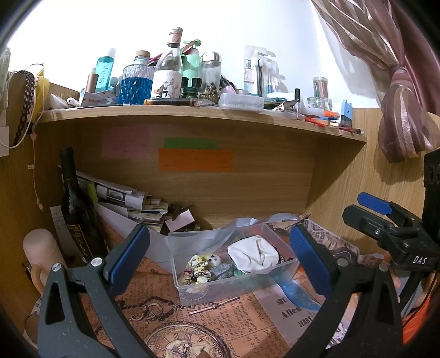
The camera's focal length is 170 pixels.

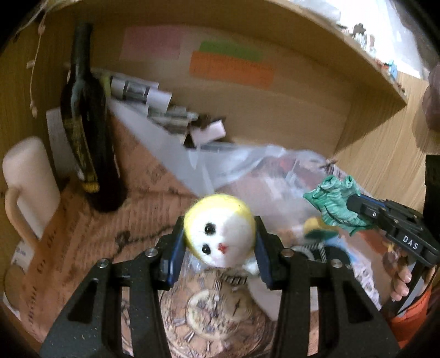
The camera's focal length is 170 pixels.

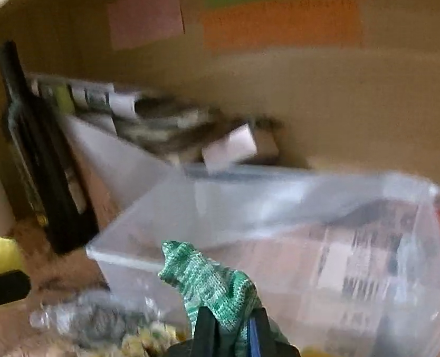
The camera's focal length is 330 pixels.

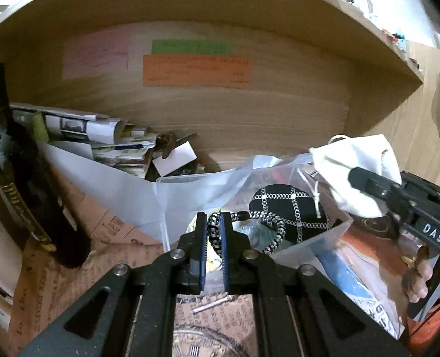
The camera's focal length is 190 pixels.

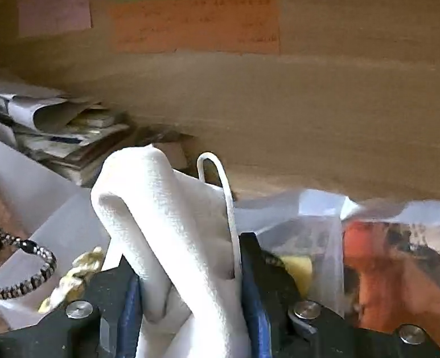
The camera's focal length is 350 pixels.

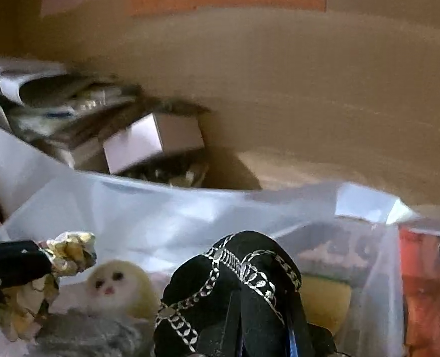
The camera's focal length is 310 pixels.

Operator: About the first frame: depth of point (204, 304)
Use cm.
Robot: About 25.1 cm.
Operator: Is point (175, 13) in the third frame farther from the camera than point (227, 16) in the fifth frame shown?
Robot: Yes.
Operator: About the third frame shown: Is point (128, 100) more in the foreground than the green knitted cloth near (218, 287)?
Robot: No.
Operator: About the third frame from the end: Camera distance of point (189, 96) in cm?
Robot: About 32.1 cm.
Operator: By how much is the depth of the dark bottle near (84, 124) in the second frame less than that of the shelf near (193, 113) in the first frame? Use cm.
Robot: 7.0 cm.
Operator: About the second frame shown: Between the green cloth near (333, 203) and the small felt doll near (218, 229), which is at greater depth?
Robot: The green cloth.
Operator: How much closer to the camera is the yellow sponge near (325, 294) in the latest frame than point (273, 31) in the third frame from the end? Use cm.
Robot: 10.3 cm.
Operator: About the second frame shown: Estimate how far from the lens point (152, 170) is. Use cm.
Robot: About 24.8 cm.
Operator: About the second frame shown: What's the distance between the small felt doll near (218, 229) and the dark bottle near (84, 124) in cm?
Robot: About 20.8 cm.
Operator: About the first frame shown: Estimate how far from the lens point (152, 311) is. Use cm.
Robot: About 21.5 cm.
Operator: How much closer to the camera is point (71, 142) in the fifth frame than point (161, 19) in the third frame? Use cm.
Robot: 8.5 cm.
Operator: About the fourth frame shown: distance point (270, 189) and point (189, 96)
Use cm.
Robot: About 22.3 cm.
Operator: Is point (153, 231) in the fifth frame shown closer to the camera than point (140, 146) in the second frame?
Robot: Yes.
